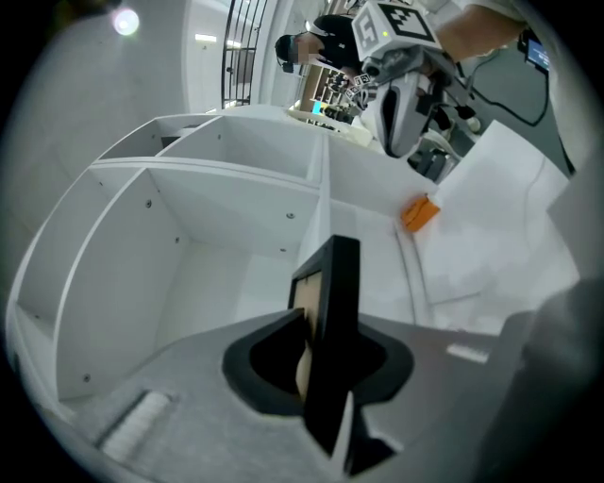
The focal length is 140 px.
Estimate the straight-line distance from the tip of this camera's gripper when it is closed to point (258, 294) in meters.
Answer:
0.267

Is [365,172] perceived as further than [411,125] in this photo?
Yes

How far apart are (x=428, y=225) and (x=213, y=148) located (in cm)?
79.5

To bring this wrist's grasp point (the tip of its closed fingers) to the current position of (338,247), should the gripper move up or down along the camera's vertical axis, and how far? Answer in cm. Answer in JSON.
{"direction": "up", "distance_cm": 4.9}

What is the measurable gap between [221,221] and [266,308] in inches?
8.86

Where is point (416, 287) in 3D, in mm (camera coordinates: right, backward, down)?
(399, -429, 172)

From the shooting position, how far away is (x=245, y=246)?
35.8 centimetres

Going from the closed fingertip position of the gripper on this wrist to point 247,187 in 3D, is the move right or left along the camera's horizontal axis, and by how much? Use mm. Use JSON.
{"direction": "left", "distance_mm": 96}

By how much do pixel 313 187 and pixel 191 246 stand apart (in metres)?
0.375

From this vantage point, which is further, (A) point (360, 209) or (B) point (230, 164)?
(A) point (360, 209)

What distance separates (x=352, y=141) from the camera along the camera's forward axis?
1.239ft

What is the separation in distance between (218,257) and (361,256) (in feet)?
1.472

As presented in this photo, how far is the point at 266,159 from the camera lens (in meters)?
0.437

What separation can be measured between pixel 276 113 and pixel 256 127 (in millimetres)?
1282

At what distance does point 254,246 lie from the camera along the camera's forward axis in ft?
1.161

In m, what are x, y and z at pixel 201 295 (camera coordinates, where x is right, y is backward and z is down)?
(-0.257, -0.289, 0.136)

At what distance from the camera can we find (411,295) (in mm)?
424

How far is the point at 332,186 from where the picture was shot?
0.530 m

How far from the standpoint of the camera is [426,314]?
0.380 metres

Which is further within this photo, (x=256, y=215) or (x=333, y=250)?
(x=256, y=215)

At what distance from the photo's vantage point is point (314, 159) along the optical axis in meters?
0.261

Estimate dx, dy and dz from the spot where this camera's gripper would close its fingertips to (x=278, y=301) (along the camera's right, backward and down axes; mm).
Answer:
(-77, -224, 99)

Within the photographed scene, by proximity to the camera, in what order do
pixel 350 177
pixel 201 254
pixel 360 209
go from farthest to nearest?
pixel 360 209, pixel 350 177, pixel 201 254

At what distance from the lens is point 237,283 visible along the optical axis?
1.081ft

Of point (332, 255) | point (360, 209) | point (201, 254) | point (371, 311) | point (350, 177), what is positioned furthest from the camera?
point (360, 209)

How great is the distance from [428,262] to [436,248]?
0.197 feet

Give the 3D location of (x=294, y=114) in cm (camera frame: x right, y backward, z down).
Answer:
(-11.8, -115.1, -125.8)
